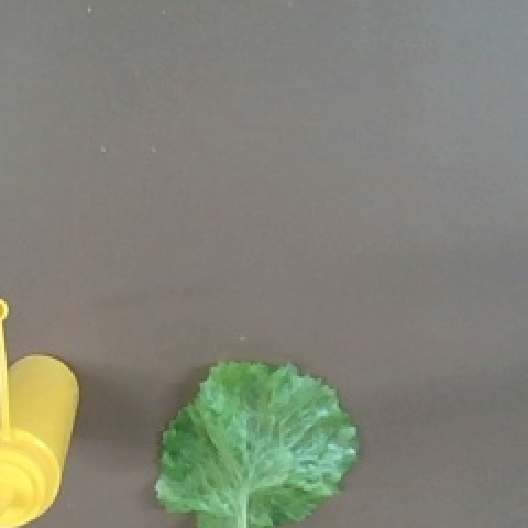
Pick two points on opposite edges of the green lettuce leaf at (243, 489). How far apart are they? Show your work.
Real span ≈ 10.0 cm
Opposite edges: (161, 448), (301, 518)
Span in pixels = √((301 - 161)² + (518 - 448)²) = 157 px
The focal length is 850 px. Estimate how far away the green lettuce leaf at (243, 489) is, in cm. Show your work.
Depth = focal length × real span / span in pixels = 850 × 10.0 / 157 = 54.1 cm
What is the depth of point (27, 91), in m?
0.468
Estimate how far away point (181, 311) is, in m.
0.505
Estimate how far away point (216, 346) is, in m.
0.511
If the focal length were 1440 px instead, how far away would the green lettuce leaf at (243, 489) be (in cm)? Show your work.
Depth = focal length × real span / span in pixels = 1440 × 10.0 / 157 = 91.7 cm
